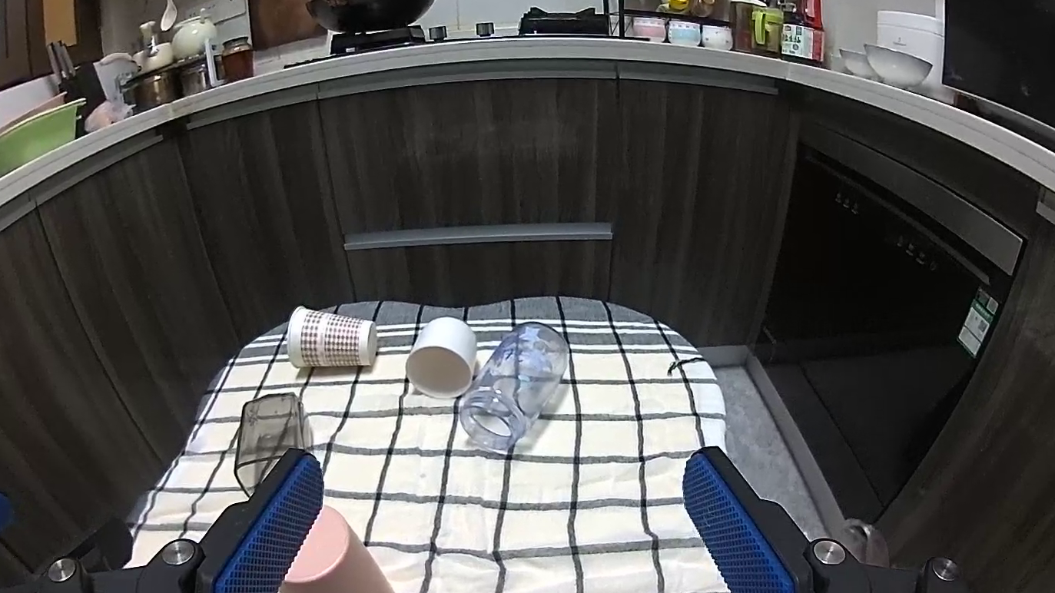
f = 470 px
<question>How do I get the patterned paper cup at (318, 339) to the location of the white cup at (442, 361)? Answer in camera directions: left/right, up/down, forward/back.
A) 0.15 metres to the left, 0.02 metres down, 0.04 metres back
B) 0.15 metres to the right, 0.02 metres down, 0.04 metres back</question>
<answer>B</answer>
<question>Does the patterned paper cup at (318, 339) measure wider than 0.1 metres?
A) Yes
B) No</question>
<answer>B</answer>
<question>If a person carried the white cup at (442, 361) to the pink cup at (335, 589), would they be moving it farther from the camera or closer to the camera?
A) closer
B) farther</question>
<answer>A</answer>
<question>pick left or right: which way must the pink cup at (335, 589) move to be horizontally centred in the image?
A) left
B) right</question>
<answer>B</answer>
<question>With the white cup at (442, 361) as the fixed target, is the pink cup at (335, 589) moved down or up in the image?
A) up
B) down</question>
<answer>A</answer>
